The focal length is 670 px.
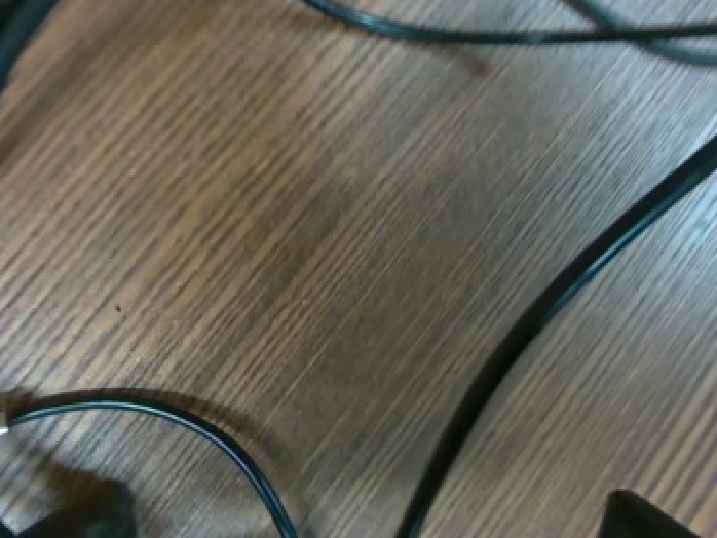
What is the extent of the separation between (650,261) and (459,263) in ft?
0.19

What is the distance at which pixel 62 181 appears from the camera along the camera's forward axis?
0.512 feet

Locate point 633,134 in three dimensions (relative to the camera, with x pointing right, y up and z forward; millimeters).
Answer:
(79, 38, 188)

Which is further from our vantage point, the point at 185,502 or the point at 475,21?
the point at 475,21

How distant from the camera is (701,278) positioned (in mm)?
191

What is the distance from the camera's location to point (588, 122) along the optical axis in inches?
7.29

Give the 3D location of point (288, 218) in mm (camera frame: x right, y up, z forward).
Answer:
(-17, 12, 167)

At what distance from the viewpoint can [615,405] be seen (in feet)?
0.60

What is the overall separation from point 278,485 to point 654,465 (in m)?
0.11

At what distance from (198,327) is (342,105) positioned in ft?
0.22

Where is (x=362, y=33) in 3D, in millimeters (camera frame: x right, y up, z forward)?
(1, 60, 172)

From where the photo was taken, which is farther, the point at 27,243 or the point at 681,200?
the point at 681,200

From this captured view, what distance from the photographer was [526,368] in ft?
0.59

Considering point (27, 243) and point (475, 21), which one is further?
point (475, 21)

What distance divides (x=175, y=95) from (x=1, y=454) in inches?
3.63

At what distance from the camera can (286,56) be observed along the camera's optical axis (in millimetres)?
168

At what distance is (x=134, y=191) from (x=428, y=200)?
0.238 ft

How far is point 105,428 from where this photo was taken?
156 millimetres

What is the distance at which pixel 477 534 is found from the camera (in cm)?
17.4

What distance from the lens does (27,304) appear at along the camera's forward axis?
0.15 metres

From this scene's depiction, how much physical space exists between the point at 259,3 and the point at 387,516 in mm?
133
